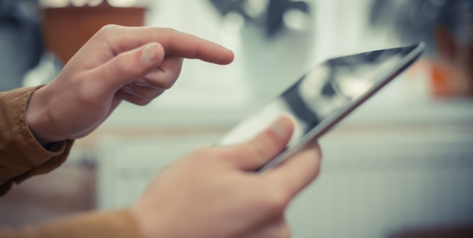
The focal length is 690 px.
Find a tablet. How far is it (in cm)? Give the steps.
Position in the image: (327, 96)
Edge pixels: (220, 144), (421, 43)
Apparent span = sqrt((421 - 220)**2 + (144 - 43)**2) = 225 px
True span ~ 18.5 cm
Depth = focal length * true span / apparent span = 690 * 18.5 / 225 = 56.7 cm
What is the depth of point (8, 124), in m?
0.569
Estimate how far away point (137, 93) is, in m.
0.611
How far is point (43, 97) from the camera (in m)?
0.572
